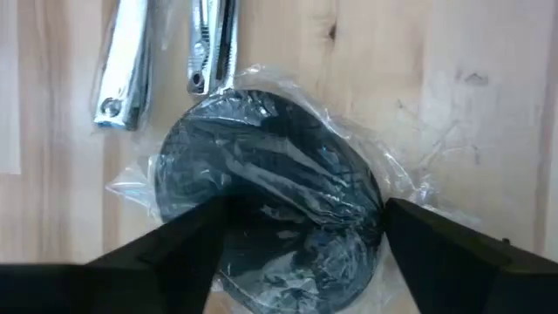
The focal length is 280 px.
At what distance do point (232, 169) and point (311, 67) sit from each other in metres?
0.04

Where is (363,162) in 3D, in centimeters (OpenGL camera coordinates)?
(2.7, -0.1, -9.1)

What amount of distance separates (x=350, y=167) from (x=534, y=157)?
0.06 m

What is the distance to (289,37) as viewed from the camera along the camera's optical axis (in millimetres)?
95

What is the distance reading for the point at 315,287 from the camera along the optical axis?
0.09 meters

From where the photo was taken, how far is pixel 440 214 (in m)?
0.09

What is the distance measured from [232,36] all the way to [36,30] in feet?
0.26

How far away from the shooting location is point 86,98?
0.11 meters

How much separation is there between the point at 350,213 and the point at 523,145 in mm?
57

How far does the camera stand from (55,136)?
112 millimetres

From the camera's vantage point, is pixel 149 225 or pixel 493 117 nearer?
pixel 493 117

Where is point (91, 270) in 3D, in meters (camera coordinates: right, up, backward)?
(-0.027, -0.016, -0.041)

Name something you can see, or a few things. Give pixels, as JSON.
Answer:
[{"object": "clear packet", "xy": [270, 205]}]

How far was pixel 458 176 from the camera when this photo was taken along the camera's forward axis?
90 millimetres

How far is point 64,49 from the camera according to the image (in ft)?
0.35

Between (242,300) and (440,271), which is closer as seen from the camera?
(440,271)

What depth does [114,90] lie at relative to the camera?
0.346ft
